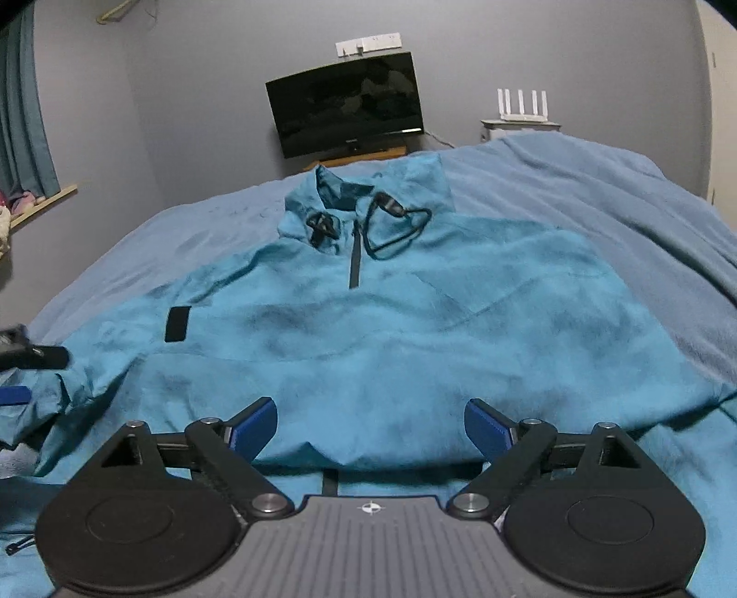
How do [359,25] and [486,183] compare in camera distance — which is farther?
[359,25]

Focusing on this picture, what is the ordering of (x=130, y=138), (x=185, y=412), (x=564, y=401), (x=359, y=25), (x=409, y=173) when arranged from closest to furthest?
(x=564, y=401)
(x=185, y=412)
(x=409, y=173)
(x=359, y=25)
(x=130, y=138)

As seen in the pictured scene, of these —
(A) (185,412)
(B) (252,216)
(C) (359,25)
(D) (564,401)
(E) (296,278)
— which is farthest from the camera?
(C) (359,25)

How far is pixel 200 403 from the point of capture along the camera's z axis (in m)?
0.302

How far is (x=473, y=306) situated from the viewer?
13.49 inches

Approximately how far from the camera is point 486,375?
0.275 metres

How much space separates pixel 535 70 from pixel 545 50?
0.156m

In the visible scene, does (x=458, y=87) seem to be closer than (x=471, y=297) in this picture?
No

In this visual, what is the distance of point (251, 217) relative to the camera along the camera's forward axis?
0.744 meters

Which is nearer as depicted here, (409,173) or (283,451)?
(283,451)

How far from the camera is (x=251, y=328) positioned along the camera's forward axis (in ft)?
1.263

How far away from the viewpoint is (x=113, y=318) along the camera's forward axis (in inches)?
16.21

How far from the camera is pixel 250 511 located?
0.176 ft

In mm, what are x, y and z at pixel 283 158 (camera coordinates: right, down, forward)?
(-532, -969, 1865)

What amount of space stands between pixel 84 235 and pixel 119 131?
2.556ft

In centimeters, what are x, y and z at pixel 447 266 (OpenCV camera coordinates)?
(9.2, -6.3, 40.7)

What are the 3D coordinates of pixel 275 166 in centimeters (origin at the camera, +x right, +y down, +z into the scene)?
(-59.0, -93.7, 189.6)

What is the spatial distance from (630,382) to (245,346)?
0.374 metres

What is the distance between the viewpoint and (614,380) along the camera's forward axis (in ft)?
0.688

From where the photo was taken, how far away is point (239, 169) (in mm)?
1920

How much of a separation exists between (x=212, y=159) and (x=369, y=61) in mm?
1178

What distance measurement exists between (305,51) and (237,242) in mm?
1606

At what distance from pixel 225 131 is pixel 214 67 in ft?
1.494
